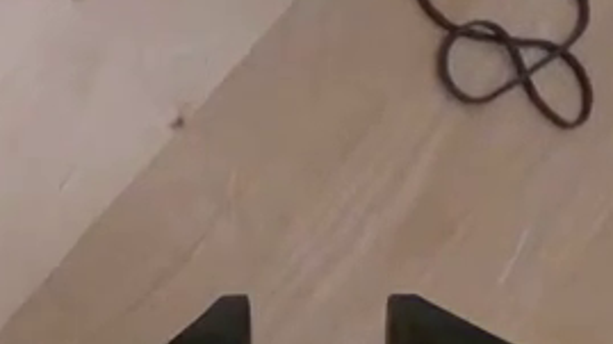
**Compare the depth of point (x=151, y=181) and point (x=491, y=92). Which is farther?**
point (x=491, y=92)

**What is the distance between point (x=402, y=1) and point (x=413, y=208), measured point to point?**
7.1 cm

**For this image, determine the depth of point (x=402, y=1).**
25.8 cm

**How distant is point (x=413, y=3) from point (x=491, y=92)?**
4.2 cm

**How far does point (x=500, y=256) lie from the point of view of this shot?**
26.5 cm

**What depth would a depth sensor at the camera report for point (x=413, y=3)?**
26.0 cm

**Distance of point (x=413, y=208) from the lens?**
25.4 cm

